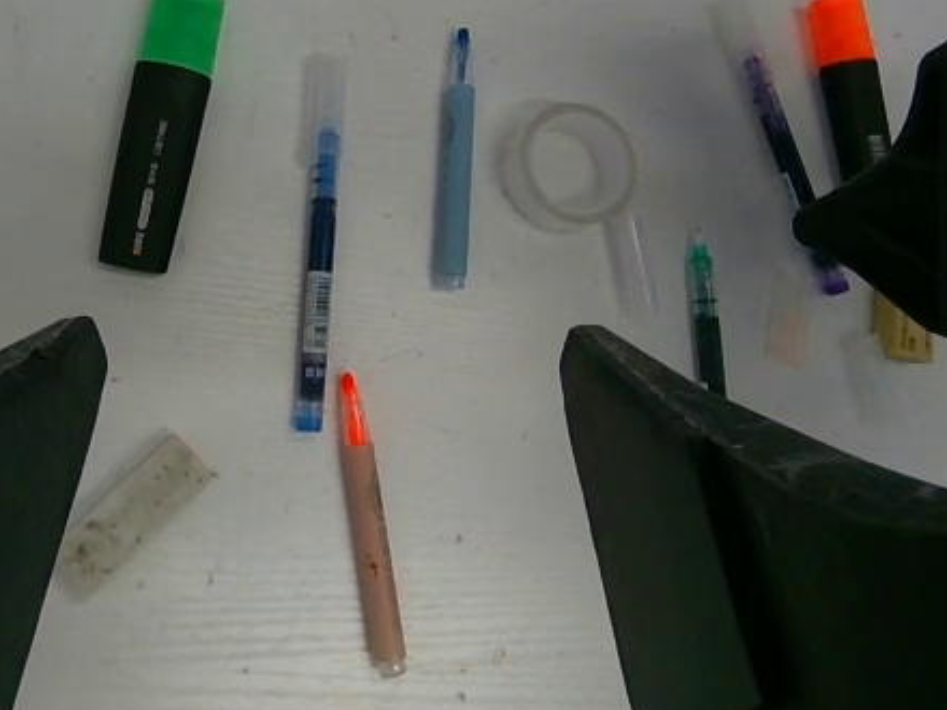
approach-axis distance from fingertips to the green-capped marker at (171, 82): 15.2 cm
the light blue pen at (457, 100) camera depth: 33.5 cm
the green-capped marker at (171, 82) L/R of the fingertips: left
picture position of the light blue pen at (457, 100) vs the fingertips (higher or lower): higher
